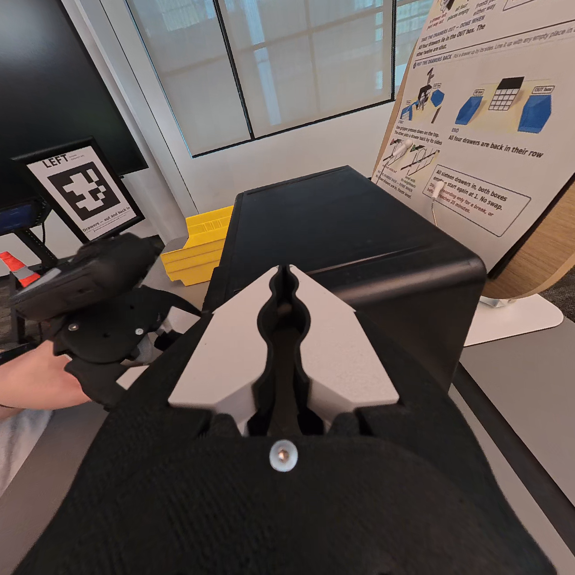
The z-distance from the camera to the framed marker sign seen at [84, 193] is 84.5 cm.
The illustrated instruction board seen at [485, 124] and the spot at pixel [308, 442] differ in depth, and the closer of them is the spot at pixel [308, 442].
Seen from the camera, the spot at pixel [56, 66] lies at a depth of 108.7 cm.
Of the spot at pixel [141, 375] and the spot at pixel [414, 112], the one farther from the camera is the spot at pixel [414, 112].
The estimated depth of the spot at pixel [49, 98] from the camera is 114.4 cm.
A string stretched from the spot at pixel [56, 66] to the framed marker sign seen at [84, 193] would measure 77.8 cm.
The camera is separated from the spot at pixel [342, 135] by 264.9 cm.
